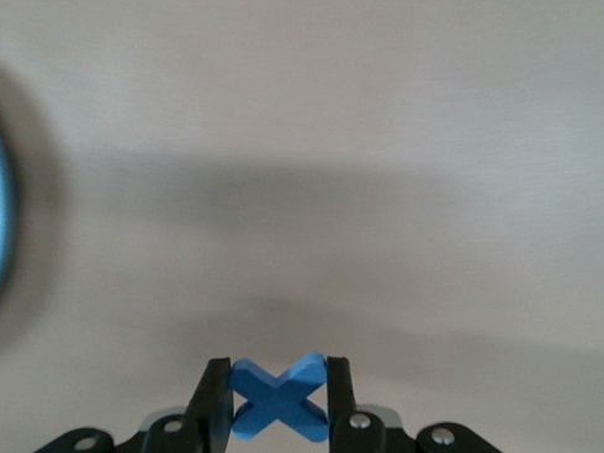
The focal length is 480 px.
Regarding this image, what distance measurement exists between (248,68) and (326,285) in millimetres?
107

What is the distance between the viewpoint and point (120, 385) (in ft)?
0.827

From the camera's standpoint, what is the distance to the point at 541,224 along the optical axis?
202 mm

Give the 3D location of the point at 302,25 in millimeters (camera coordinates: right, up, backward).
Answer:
(0, 91, -212)

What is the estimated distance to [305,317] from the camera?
0.229 metres

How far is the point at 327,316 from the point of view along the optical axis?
0.226 metres

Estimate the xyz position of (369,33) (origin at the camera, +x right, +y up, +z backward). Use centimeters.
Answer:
(3.0, 8.5, -20.7)

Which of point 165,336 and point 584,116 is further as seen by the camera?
point 165,336

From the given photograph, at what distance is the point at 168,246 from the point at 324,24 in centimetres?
12.9

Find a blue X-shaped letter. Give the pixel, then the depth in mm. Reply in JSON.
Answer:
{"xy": [279, 398], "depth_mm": 148}

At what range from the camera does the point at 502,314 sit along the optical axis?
0.210 m

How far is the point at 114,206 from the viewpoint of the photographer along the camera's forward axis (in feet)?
0.790

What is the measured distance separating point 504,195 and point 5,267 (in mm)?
255

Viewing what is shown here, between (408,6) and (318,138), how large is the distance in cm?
6.9

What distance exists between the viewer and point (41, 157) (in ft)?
0.805

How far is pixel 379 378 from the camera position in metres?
0.225

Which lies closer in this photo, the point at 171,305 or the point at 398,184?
the point at 398,184

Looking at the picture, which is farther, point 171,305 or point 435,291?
point 171,305
